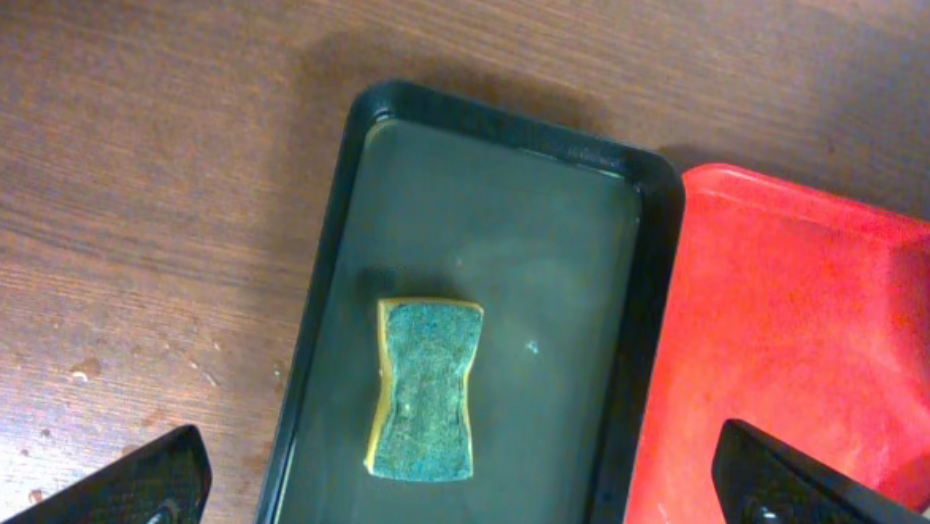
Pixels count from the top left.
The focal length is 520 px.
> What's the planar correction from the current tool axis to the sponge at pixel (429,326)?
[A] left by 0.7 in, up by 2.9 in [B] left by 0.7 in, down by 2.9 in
[B] left by 0.7 in, down by 2.9 in
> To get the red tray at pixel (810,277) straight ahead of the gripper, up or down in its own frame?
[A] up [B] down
[B] down
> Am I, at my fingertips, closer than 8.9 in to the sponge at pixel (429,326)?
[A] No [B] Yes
[B] Yes
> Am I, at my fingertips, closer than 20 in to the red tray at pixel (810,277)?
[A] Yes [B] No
[A] Yes
